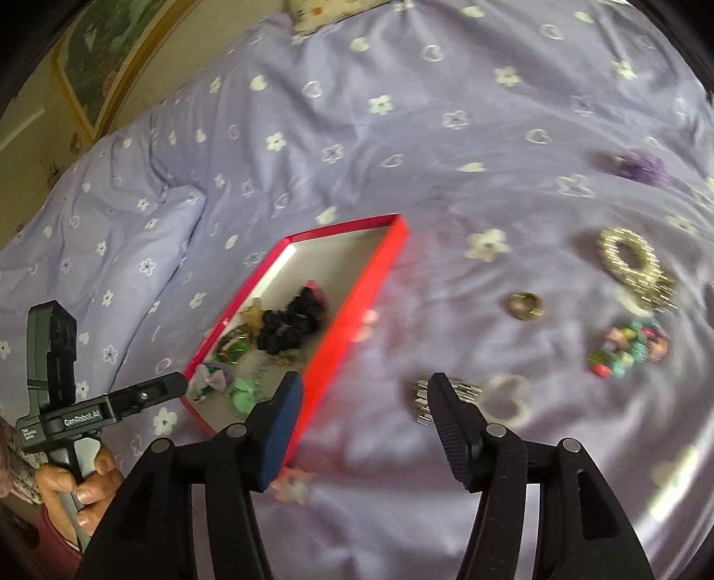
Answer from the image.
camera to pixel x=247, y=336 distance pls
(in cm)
30.1
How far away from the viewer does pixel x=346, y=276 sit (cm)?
30.5
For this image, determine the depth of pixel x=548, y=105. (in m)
0.287
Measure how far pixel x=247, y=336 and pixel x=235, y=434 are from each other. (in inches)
9.7
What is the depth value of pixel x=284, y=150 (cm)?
50.2
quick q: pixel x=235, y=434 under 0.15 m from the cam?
Yes.
